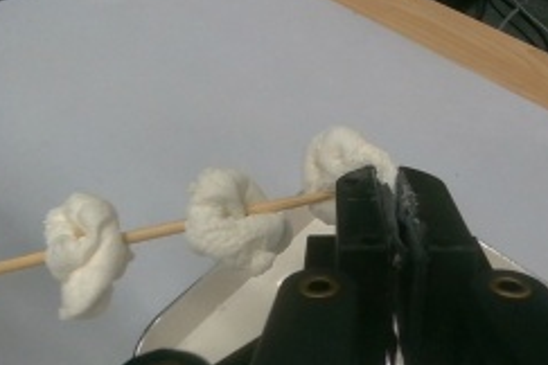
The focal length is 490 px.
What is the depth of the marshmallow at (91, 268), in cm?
10.1
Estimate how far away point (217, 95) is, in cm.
31.7
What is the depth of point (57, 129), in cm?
28.9
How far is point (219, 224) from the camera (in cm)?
9.8
